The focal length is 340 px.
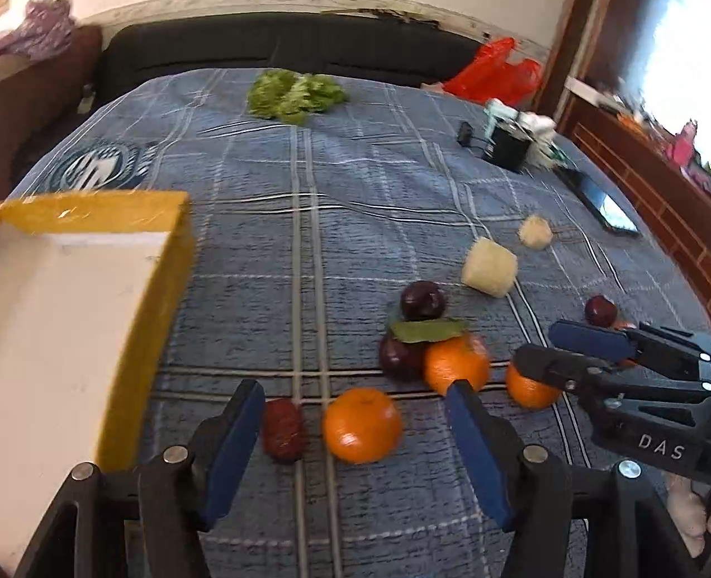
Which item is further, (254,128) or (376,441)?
(254,128)

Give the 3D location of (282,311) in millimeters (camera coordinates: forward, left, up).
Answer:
(198, 43, -13)

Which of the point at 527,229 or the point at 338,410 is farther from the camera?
the point at 527,229

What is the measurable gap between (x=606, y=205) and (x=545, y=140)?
0.410 ft

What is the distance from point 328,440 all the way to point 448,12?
1.795 metres

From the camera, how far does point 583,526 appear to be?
0.124 m

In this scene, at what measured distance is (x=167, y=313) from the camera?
0.165 metres

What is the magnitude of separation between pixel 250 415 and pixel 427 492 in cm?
9.7

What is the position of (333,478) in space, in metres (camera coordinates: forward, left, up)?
(0.138, 0.010, -0.085)

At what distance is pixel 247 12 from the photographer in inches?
43.49

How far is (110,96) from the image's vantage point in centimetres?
102.4

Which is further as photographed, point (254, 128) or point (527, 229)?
point (254, 128)

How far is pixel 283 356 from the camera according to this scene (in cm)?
17.8

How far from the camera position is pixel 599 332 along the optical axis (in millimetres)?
162

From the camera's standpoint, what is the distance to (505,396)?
0.180 meters

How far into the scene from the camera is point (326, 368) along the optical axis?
178 mm

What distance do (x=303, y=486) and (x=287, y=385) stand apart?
52mm

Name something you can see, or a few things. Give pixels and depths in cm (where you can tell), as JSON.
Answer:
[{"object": "small orange", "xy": [363, 425], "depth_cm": 13.2}, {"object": "yellow box", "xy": [50, 366]}, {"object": "red date", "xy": [282, 430], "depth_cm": 13.7}]
